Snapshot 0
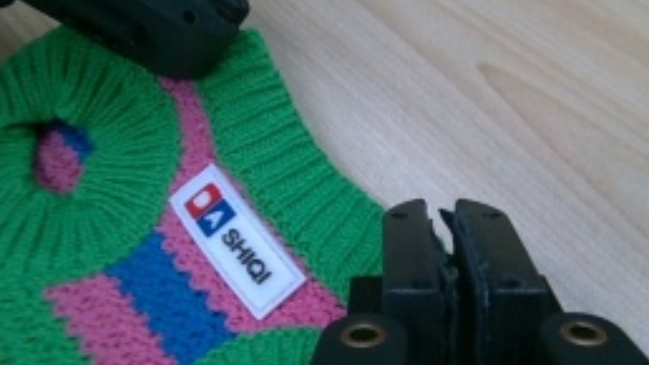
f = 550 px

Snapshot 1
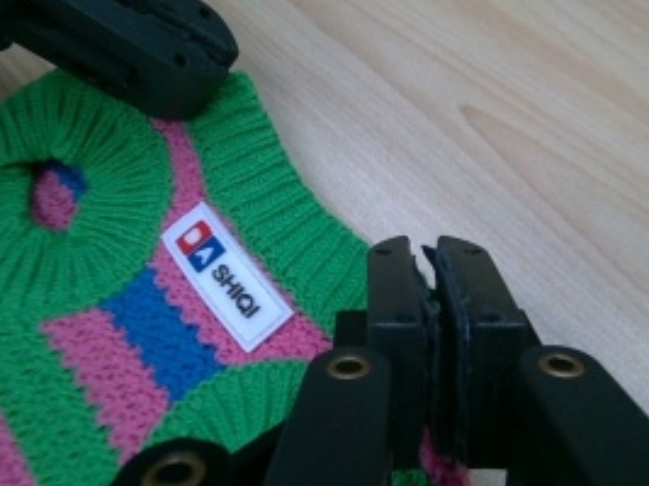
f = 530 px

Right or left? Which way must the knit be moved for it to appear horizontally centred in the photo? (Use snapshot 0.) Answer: right
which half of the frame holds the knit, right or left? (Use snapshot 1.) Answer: left
